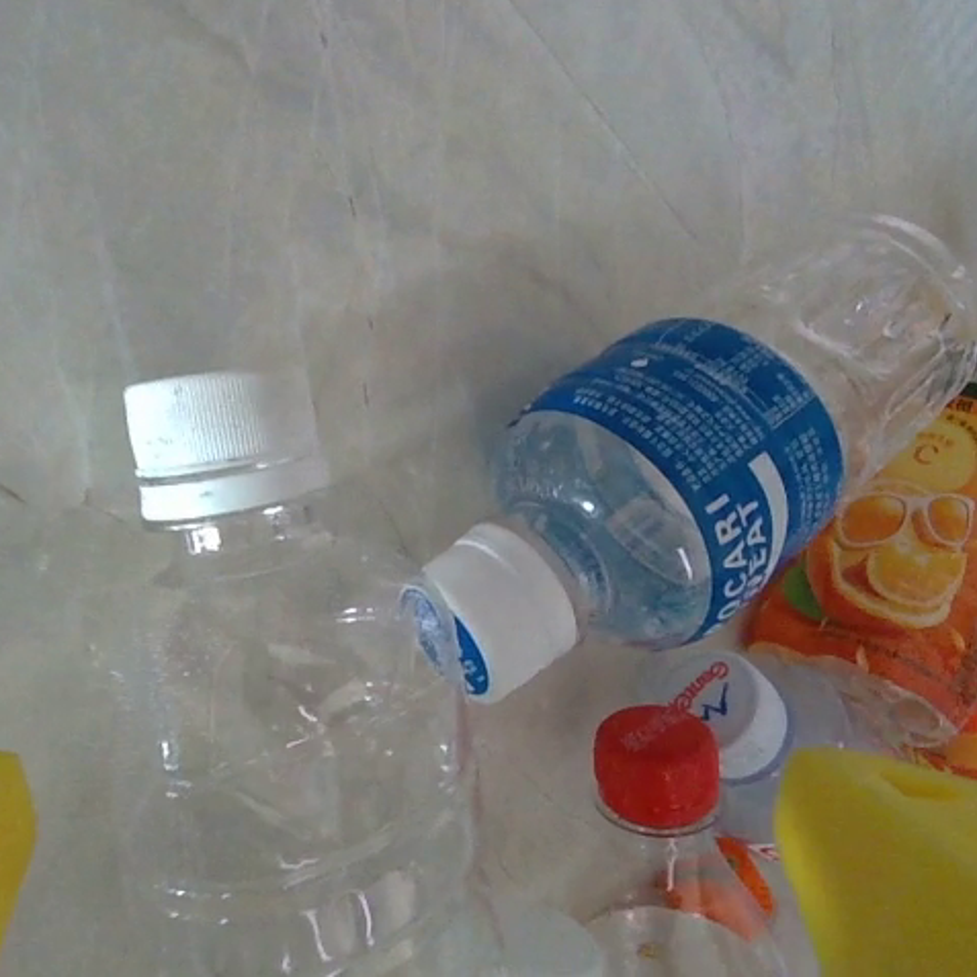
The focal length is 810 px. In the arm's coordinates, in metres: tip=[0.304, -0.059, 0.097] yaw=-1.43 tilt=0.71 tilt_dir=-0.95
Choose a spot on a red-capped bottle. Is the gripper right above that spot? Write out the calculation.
Red-capped bottle: pixel (678, 914)
Spot straight below the gripper: (151, 625)
Error right in the image ≈ 0.157 m
Error up in the image ≈ -0.123 m
Image right, in the arm's axes = (cos(yaw), sin(yaw)) = (cos(-1.43), sin(-1.43)) = (0.140, -0.990)
Image up, in the arm's axes = (-sin(yaw), cos(yaw)) = (0.990, 0.140)
Move = error right · image right + error up · image up = 0.157 · (0.140, -0.990) + (-0.123) · (0.990, 0.140) = (-0.100, -0.173) m
Target = tip + move = (0.304, -0.059) + (-0.100, -0.173) = (0.204, -0.232) m
Length of the move = √((-0.100)² + (-0.173)²) = 0.200 m
Lined up (within 0.02 m)? 0.200 ≥ 0.02, so no
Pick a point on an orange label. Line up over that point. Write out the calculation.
Orange label: pixel (891, 597)
Spot straight below the gripper: (151, 625)
Error right in the image ≈ 0.199 m
Error up in the image ≈ -0.018 m, after correcting for the viewing angle (in raw pixels, the point is above the landing spot)
Image right, in the arm's axes = (cos(yaw), sin(yaw)) = (cos(-1.43), sin(-1.43)) = (0.140, -0.990)
Image up, in the arm's axes = (-sin(yaw), cos(yaw)) = (0.990, 0.140)
Move = error right · image right + error up · image up = 0.199 · (0.140, -0.990) + (-0.018) · (0.990, 0.140) = (0.010, -0.200) m
Target = tip + move = (0.304, -0.059) + (0.010, -0.200) = (0.314, -0.259) m
Length of the move = √(0.010² + (-0.200)²) = 0.200 m
Already lined up (within 0.02 m)? 0.200 ≥ 0.02, so no
